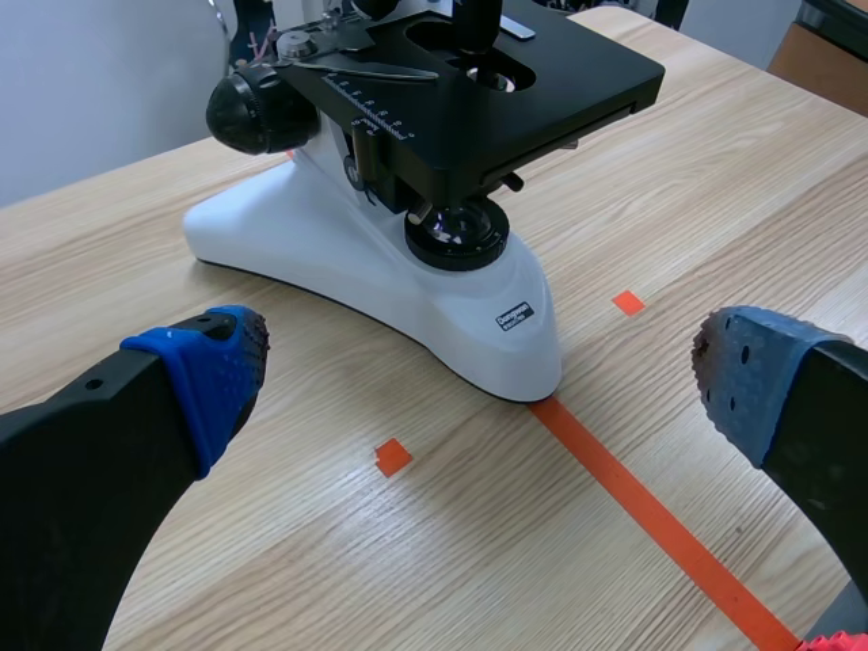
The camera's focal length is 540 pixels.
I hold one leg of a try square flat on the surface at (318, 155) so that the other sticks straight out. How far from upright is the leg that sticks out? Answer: 90 deg
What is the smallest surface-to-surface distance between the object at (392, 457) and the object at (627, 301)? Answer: 197mm
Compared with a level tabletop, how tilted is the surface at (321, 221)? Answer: 28 deg
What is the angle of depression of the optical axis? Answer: 51 deg
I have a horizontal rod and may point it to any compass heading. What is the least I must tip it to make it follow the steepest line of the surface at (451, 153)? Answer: 2 deg
